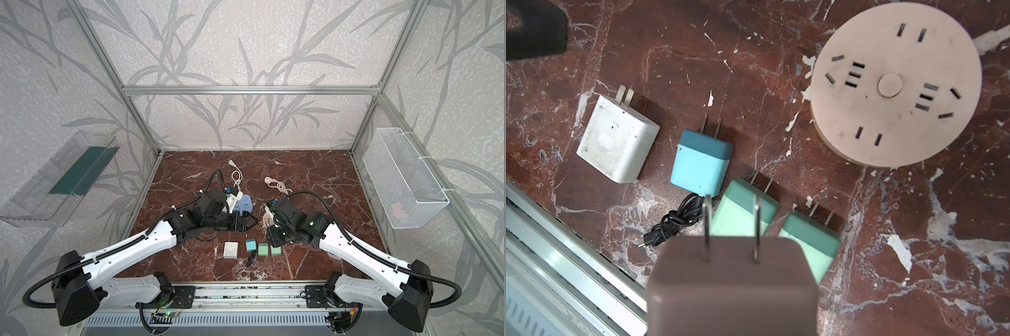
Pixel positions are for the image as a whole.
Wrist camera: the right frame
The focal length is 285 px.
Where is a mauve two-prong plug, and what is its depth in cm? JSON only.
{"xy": [731, 311], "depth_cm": 6.3}
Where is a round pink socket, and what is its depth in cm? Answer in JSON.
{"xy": [896, 90], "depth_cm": 18.5}
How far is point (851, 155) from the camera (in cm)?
19.5
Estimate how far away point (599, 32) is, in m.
0.29
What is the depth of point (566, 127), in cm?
30.1
